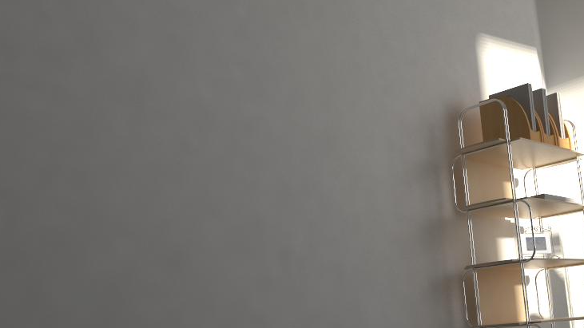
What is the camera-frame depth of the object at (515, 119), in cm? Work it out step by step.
Edge pixels: (482, 131), (539, 131)
True size across the view ~ 26.0 cm
Size in pixels = 539 - 482 = 57 px
Focal length ~ 710 px
Depth = focal length * true size / size in pixels = 710 * 26.0 / 57 = 323.9 cm
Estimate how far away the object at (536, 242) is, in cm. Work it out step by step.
Edge pixels: (520, 243), (554, 243)
True size across the view ~ 15.0 cm
Size in pixels = 554 - 520 = 34 px
Depth = focal length * true size / size in pixels = 710 * 15.0 / 34 = 313.2 cm
